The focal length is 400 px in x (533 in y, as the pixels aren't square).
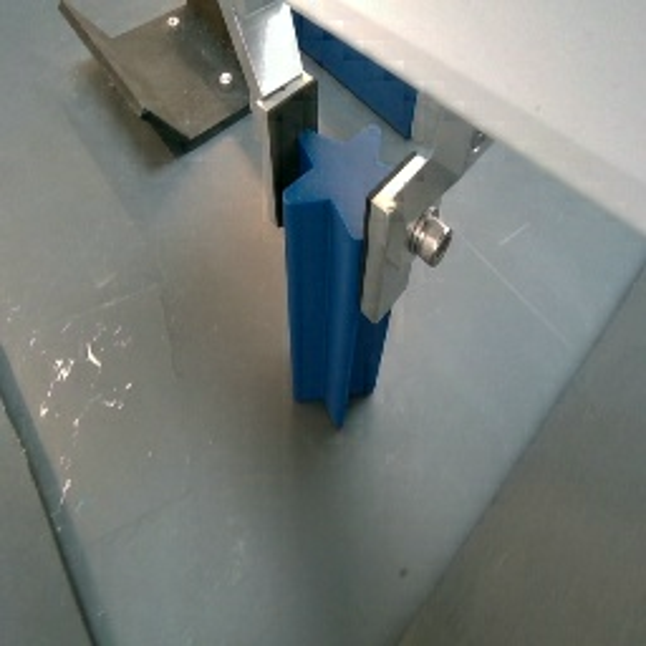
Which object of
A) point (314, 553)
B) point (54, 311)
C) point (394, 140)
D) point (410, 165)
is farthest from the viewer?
point (394, 140)

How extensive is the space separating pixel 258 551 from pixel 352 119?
235 mm

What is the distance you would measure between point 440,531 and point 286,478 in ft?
0.243

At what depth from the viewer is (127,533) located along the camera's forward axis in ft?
0.574

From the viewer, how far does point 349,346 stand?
0.152 meters

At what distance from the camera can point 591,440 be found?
176mm

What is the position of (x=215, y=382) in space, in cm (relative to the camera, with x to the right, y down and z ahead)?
(-5.2, 2.3, 20.7)

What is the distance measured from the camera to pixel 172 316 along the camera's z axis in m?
0.221

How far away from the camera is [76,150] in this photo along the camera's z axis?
0.272 m

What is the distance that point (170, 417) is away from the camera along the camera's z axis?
19.7cm

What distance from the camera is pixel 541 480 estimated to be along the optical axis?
0.574ft

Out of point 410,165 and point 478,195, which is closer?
point 410,165

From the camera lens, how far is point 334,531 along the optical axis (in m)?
0.180

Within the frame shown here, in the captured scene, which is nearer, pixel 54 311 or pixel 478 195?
pixel 54 311

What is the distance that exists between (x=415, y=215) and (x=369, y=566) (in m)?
0.123

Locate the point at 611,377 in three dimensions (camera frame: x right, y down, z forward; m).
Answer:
(0.149, 0.021, 0.196)

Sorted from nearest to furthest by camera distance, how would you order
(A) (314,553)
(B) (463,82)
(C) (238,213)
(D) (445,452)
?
(B) (463,82)
(A) (314,553)
(D) (445,452)
(C) (238,213)

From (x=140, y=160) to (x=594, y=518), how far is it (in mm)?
294

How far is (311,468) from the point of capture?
0.191 meters

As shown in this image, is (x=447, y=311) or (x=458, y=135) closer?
(x=458, y=135)

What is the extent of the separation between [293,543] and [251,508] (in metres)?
0.023

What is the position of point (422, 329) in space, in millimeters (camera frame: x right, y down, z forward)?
(61, 3, 226)

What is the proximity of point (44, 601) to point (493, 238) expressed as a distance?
0.273 m
